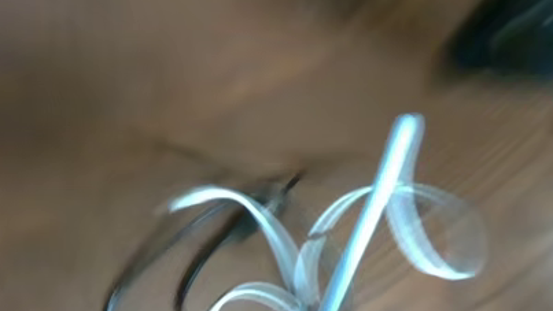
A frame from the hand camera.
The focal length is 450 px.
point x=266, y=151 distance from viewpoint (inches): 12
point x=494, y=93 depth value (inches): 14
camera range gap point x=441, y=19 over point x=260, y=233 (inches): 3
